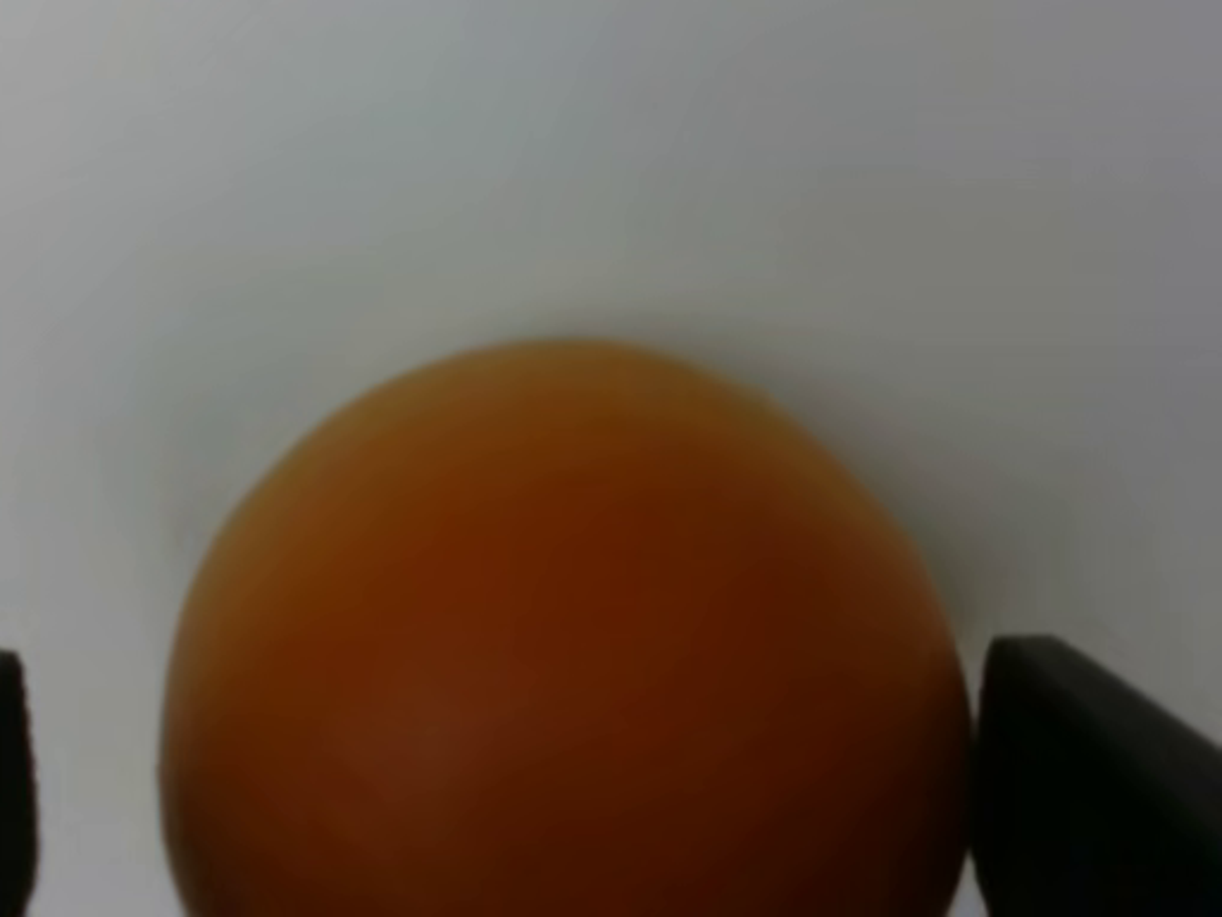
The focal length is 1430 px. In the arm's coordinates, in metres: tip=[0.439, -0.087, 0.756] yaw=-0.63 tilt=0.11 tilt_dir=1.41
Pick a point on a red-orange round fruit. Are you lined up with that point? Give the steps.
Red-orange round fruit: at (565, 634)
Where the gripper would land: (511, 724)
Offset right in the picture ≈ 0.004 m
Offset up in the picture ≈ 0.017 m
Picture right, in the arm's axes = (cos(yaw), sin(yaw)) = (cos(-0.63), sin(-0.63)) = (0.808, -0.589)
Picture up, in the arm's axes = (-sin(yaw), cos(yaw)) = (0.589, 0.808)
Move = offset right × picture right + offset up × picture up = 0.004 × (0.808, -0.589) + 0.017 × (0.589, 0.808) = (0.013, 0.011) m
Goal = tip + move = (0.439, -0.087) + (0.013, 0.011) = (0.452, -0.076) m
Distance to move = √(0.013² + 0.011²) = 0.017 m
Lined up (within 0.02 m)? 0.017 < 0.02, so yes
